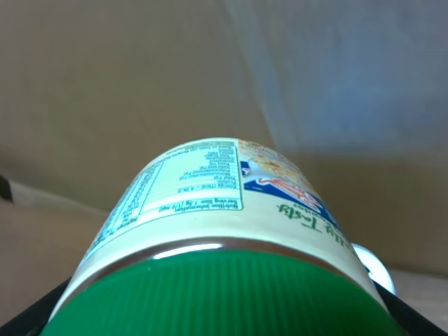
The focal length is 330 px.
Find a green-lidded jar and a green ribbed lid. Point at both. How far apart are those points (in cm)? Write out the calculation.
Green-lidded jar: pixel (220, 265), depth ≈ 5.3 cm
Green ribbed lid: pixel (222, 297), depth ≈ 4.9 cm
Offset in the image plane ≈ 0.3 cm
Depth offset = 5.3 - 4.9 = 0.4 cm
Total distance = √(offset in the image plane² + depth offset²) = √(0.3² + 0.4²) = 0.5 cm
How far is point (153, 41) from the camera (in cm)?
19.9
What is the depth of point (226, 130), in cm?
22.7
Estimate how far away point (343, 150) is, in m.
0.197
